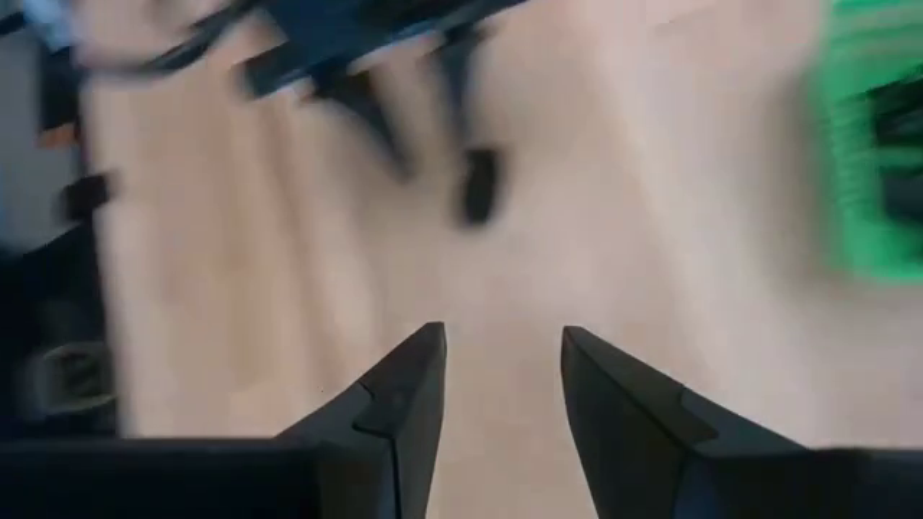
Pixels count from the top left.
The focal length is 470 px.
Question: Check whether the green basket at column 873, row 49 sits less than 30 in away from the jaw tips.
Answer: Yes

